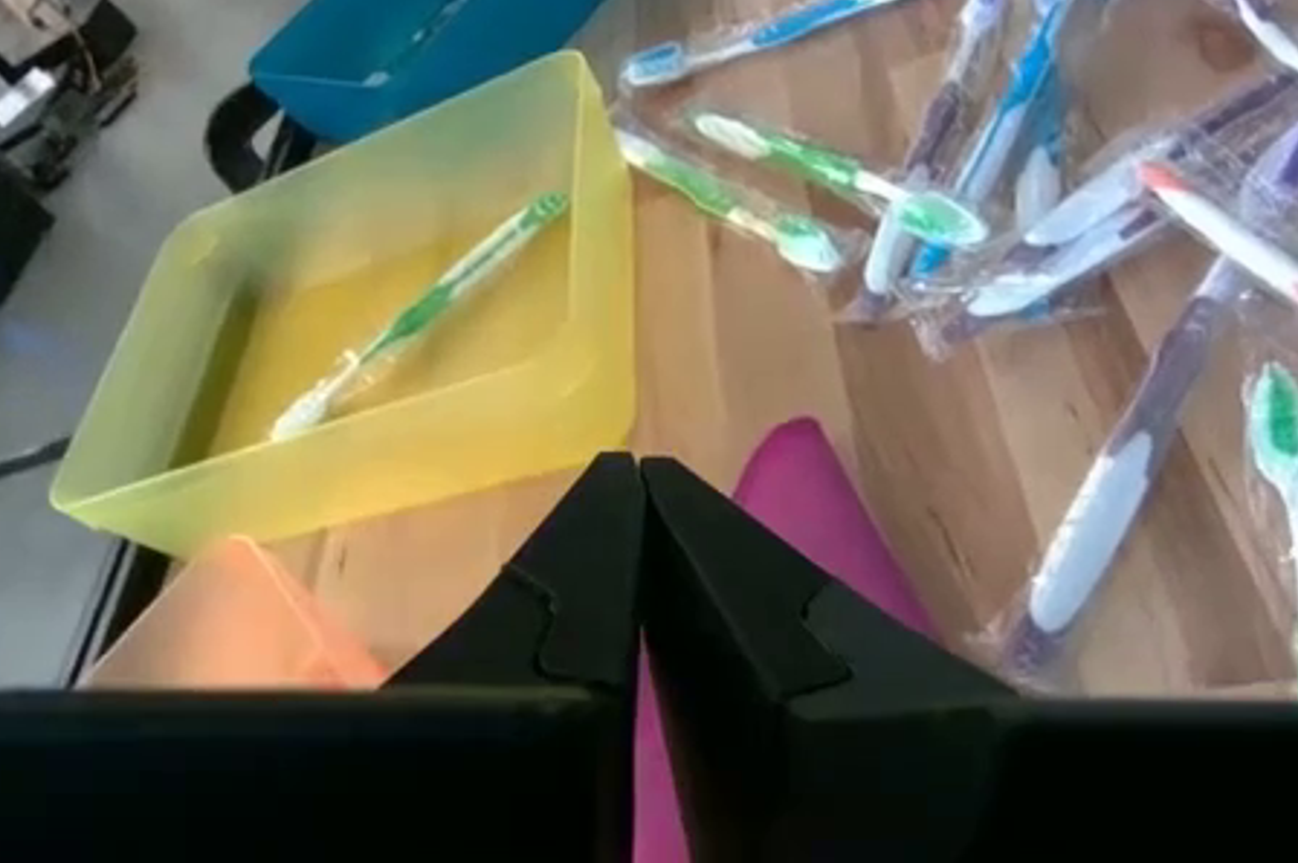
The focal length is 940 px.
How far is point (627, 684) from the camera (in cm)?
6.1
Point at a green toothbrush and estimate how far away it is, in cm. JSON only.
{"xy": [1282, 424], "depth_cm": 24.4}
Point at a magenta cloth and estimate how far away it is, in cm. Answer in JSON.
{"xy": [798, 496], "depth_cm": 29.8}
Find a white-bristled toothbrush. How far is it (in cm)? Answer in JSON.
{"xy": [662, 65], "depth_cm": 49.9}
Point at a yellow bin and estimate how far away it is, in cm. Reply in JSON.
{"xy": [288, 270], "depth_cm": 54.3}
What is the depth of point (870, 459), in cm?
30.6
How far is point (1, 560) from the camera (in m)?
2.31
